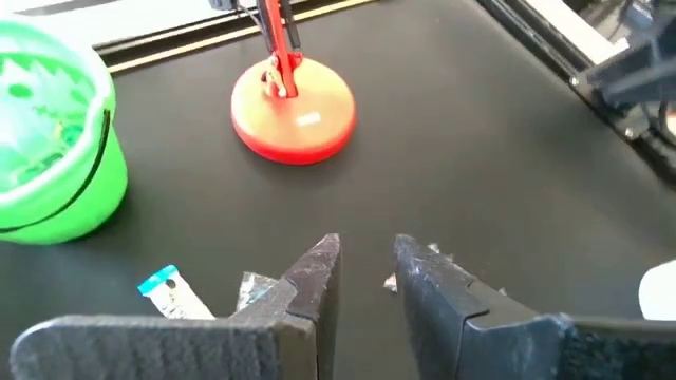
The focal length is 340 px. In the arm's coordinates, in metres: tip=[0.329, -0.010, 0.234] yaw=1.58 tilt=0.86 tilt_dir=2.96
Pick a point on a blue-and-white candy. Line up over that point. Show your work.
Blue-and-white candy: pixel (168, 293)
Spot straight below the gripper: (296, 334)
Error right in the picture ≈ -0.118 m
Error up in the picture ≈ 0.030 m
Picture right, in the arm's axes = (cos(yaw), sin(yaw)) = (cos(1.58), sin(1.58)) = (-0.009, 1.000)
Picture up, in the arm's axes = (-sin(yaw), cos(yaw)) = (-1.000, -0.009)
Move = error right × picture right + error up × picture up = -0.118 × (-0.009, 1.000) + 0.030 × (-1.000, -0.009) = (-0.029, -0.118) m
New position = tip + move = (0.329, -0.010) + (-0.029, -0.118) = (0.300, -0.128) m
Distance to move = √((-0.029)² + (-0.118)²) = 0.122 m
Lined up already (within 0.02 m)? 0.122 ≥ 0.02, so no
